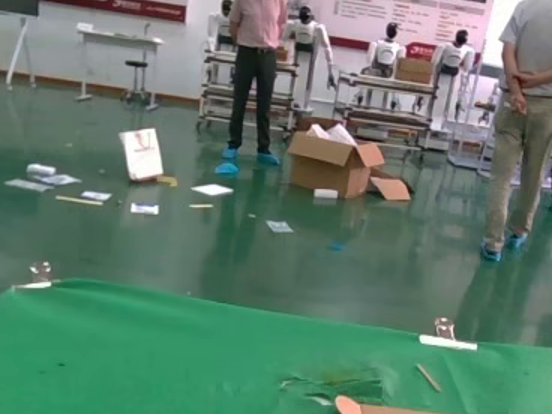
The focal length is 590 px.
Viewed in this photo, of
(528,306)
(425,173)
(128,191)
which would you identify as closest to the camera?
(528,306)

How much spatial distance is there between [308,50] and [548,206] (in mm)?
2406

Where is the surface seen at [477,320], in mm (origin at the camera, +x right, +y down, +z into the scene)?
(901, 505, 2551)

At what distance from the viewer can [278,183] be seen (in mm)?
4251

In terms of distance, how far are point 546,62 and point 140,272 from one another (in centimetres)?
214.8

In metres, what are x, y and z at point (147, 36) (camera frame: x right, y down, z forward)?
(-1.185, -1.571, 5.681)

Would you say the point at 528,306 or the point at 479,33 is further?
the point at 479,33

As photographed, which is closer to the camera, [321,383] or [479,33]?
[321,383]

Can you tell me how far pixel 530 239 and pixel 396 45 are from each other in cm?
234.5

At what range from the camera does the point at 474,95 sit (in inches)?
213.28

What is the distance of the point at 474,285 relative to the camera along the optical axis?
9.709 ft

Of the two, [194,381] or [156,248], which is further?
[156,248]

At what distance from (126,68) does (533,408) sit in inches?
222.06

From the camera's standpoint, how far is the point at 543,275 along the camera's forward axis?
3213mm

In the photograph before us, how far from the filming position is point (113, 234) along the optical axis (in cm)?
291.9

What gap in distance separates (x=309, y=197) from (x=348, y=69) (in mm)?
1970

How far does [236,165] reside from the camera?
454.3 centimetres

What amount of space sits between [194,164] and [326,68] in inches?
65.98

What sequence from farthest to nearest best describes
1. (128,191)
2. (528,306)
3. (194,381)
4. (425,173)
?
(425,173) → (128,191) → (528,306) → (194,381)

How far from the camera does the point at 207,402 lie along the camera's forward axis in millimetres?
608

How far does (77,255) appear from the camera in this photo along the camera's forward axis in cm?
263.6

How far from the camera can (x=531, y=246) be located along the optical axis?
143.85 inches

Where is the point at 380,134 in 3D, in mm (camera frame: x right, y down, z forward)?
(979, -675, 5551)
